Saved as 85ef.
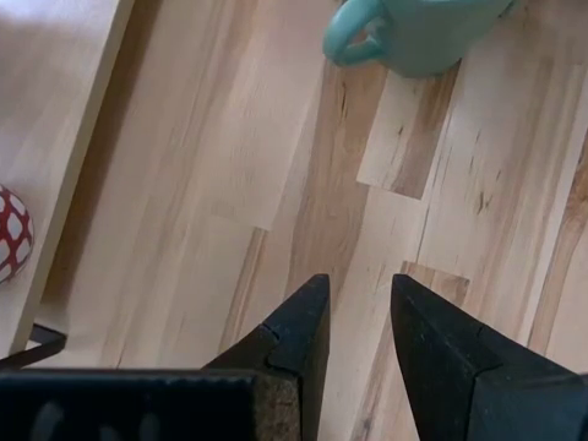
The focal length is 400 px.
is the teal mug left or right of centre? right
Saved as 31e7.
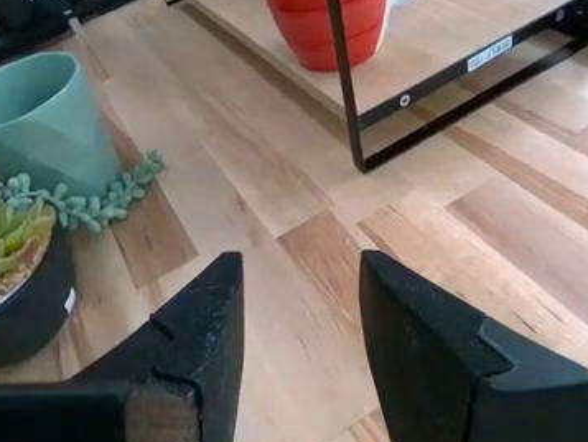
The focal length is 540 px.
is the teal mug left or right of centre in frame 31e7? left
